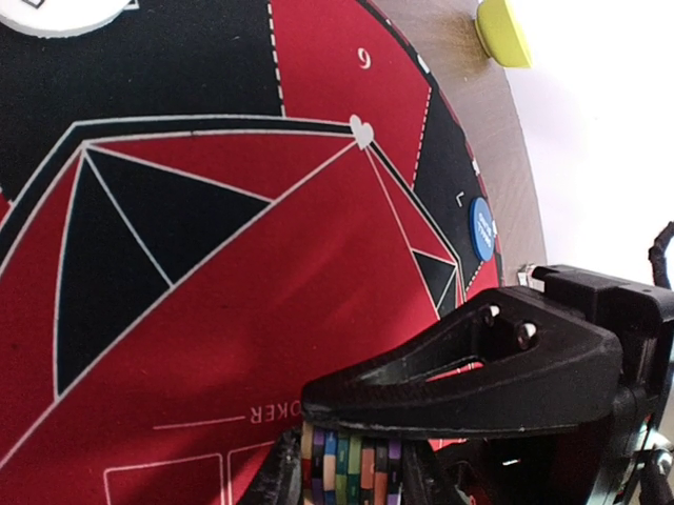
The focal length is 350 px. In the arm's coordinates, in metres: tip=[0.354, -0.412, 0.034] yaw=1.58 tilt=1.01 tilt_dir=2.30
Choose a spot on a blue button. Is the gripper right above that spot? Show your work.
Blue button: pixel (482, 236)
Going straight down, the gripper lands at: (350, 443)
Gap right in the picture ~ 0.177 m
Gap up in the picture ~ 0.096 m
Picture right, in the arm's axes = (cos(yaw), sin(yaw)) = (cos(1.58), sin(1.58)) = (-0.009, 1.000)
Picture up, in the arm's axes = (-sin(yaw), cos(yaw)) = (-1.000, -0.009)
Move = gap right * picture right + gap up * picture up = 0.177 * (-0.009, 1.000) + 0.096 * (-1.000, -0.009) = (-0.098, 0.176) m
New position = tip + move = (0.354, -0.412) + (-0.098, 0.176) = (0.256, -0.236) m
Distance to move = sqrt((-0.098)**2 + 0.176**2) = 0.201 m
Lined up (within 0.02 m)? 0.201 >= 0.02, so no
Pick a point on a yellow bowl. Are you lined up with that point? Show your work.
Yellow bowl: pixel (499, 31)
Going straight down, the gripper lands at: (350, 443)
Gap right in the picture ~ 0.253 m
Gap up in the picture ~ 0.356 m
Picture right, in the arm's axes = (cos(yaw), sin(yaw)) = (cos(1.58), sin(1.58)) = (-0.009, 1.000)
Picture up, in the arm's axes = (-sin(yaw), cos(yaw)) = (-1.000, -0.009)
Move = gap right * picture right + gap up * picture up = 0.253 * (-0.009, 1.000) + 0.356 * (-1.000, -0.009) = (-0.358, 0.250) m
New position = tip + move = (0.354, -0.412) + (-0.358, 0.250) = (-0.004, -0.162) m
Distance to move = sqrt((-0.358)**2 + 0.250**2) = 0.437 m
Lined up (within 0.02 m)? 0.437 >= 0.02, so no
